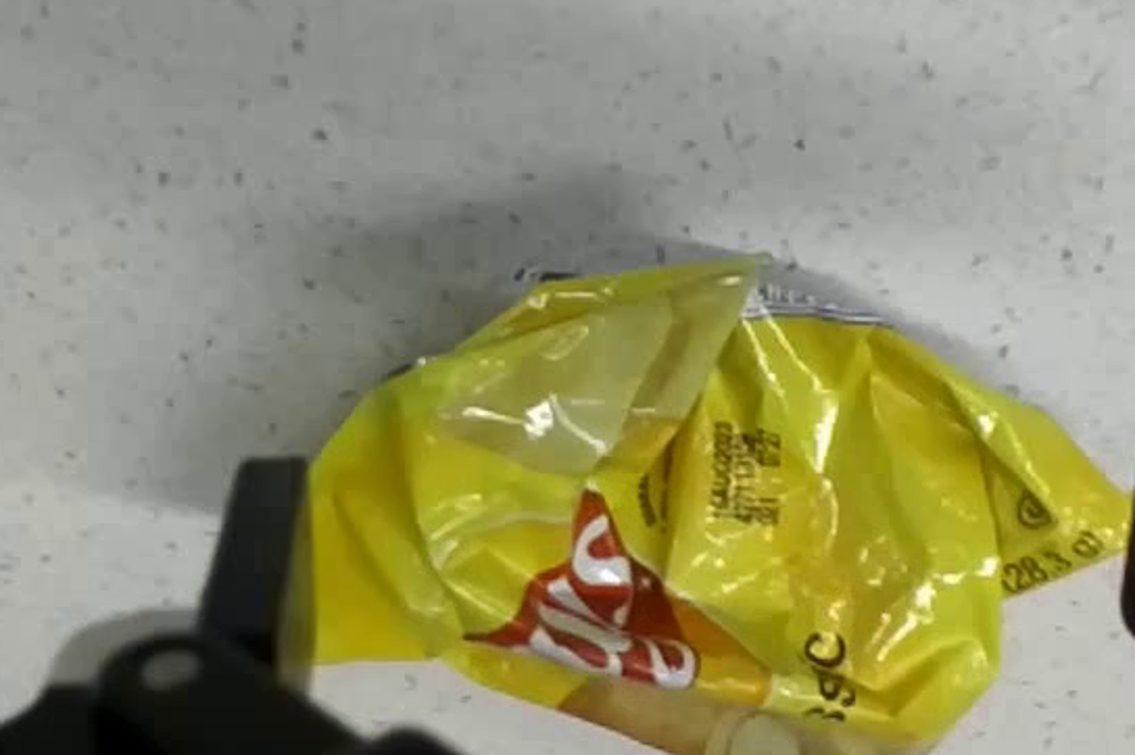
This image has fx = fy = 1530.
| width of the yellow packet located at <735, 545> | 125 mm |
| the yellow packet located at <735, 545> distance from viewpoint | 269 mm |
